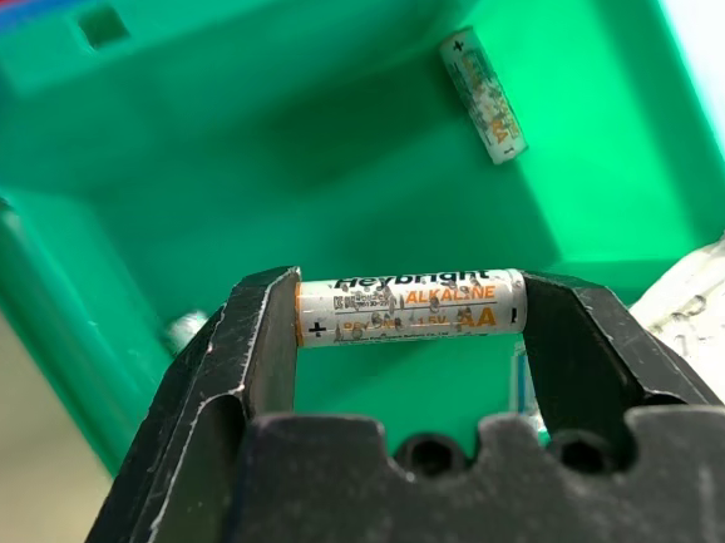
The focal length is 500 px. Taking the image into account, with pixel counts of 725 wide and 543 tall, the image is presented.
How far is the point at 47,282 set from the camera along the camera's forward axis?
10.5 centimetres

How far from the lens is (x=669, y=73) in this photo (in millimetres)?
120

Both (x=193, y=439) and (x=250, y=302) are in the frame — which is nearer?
(x=193, y=439)

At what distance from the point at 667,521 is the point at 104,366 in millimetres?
104

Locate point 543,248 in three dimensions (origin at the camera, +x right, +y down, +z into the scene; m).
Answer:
(0.073, -0.009, 0.199)

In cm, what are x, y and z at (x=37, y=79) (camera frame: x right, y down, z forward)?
(-5.9, -3.5, 9.1)

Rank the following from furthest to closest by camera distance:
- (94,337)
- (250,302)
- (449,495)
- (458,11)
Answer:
(458,11) > (94,337) > (250,302) > (449,495)

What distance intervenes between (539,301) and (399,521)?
5.7cm

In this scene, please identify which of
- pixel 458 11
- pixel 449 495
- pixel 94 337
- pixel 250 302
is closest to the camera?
pixel 449 495

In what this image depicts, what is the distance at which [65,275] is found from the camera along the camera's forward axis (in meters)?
0.108

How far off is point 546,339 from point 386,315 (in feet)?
0.100

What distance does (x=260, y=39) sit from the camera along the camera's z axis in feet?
0.365

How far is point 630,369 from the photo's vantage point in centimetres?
6.3

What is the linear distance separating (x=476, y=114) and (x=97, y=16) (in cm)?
12.9

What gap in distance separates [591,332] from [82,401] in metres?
0.107

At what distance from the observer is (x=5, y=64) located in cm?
8.9

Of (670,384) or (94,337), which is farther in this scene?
(94,337)

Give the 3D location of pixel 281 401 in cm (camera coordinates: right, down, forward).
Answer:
(-1.3, 2.2, 8.2)

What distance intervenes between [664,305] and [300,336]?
85 millimetres

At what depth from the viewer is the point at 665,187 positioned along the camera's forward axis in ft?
0.438

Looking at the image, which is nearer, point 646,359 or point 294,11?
point 646,359

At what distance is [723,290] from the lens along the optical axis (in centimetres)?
12.0

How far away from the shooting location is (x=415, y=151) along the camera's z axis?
0.610 feet
